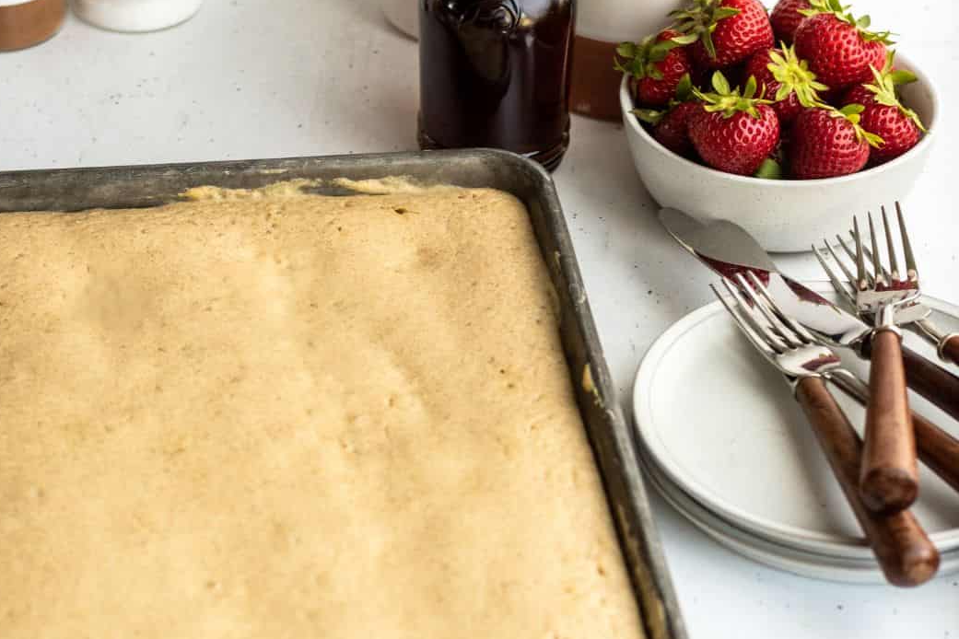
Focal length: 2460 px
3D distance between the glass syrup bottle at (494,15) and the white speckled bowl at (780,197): 15.9 centimetres
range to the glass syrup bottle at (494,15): 115.3 centimetres
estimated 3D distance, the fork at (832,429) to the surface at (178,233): 30.2 centimetres
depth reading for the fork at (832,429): 103.3 centimetres
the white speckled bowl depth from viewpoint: 113.4 centimetres
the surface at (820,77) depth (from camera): 114.6 centimetres
